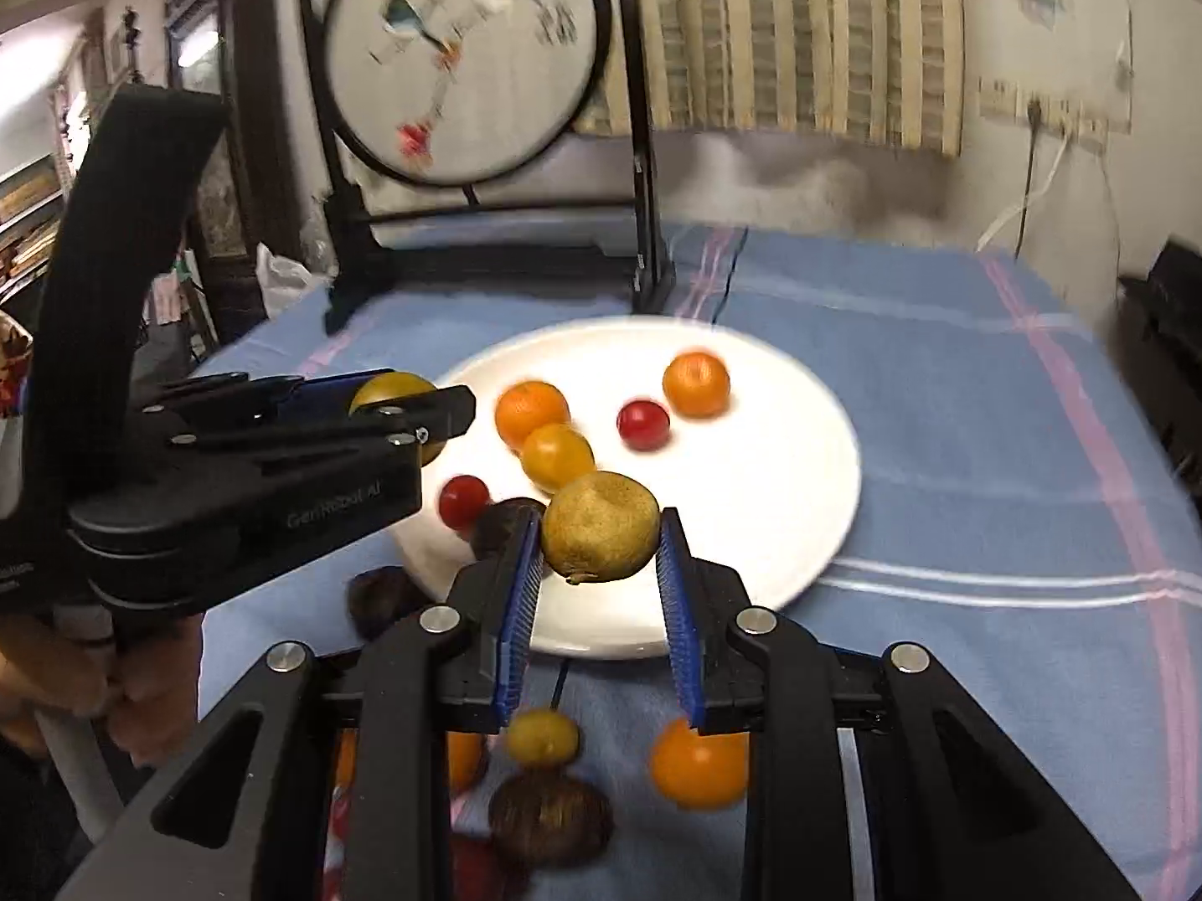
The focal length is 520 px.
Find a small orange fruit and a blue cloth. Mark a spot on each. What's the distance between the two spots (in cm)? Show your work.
Small orange fruit: pixel (528, 406), depth ≈ 29.1 cm
Blue cloth: pixel (1026, 534), depth ≈ 20.8 cm
Gap in the image plane ≈ 29.0 cm
Depth gap = 29.1 − 20.8 = 8.3 cm
Straight-line distance = √(gap in the image plane² + depth gap²) = √(29.0² + 8.3²) = 30.2 cm
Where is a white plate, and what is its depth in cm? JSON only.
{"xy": [761, 481], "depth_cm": 27.4}
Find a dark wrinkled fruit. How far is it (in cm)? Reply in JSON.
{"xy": [547, 818], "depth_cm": 13.0}
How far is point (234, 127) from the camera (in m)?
1.10
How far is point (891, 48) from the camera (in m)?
0.65
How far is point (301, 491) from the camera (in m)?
0.09
